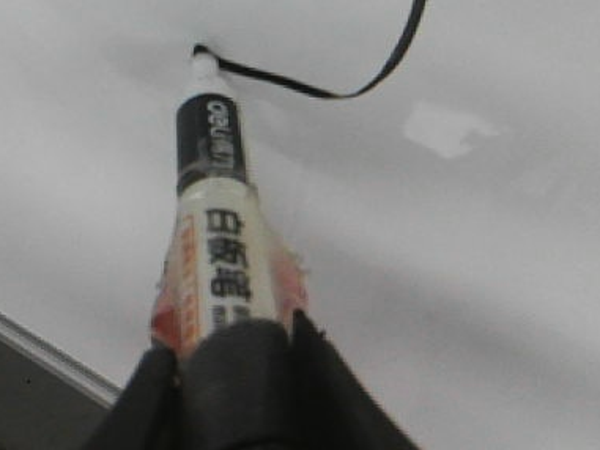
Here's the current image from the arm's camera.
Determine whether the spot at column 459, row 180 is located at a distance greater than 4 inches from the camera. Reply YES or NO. YES
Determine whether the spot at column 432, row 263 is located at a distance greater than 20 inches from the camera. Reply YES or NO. NO
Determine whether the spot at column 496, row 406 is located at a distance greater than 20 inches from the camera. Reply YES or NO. NO
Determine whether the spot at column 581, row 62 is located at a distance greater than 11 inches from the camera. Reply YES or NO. NO
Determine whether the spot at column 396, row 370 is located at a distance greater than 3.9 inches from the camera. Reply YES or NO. YES
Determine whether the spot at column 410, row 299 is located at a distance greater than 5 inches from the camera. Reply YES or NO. YES
